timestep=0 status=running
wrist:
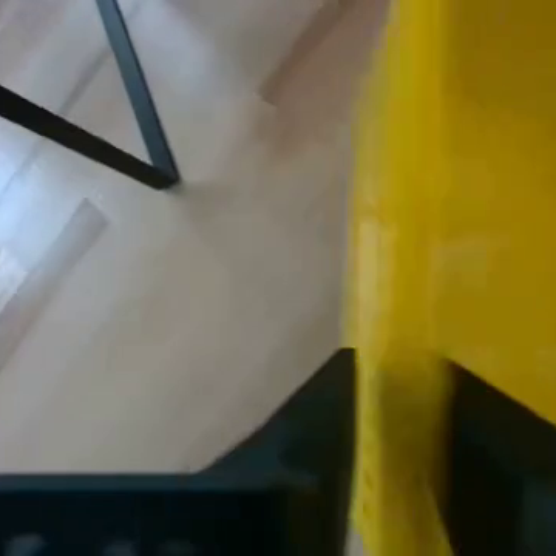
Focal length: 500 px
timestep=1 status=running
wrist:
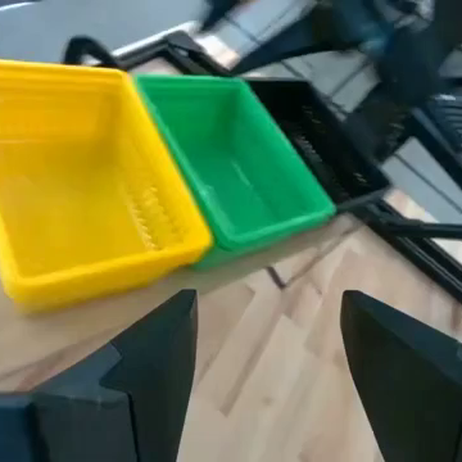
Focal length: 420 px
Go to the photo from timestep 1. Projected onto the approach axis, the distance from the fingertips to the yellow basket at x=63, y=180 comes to 209 millimeters.
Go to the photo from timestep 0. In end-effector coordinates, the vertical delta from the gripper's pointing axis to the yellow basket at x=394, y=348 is 16 millimeters up.
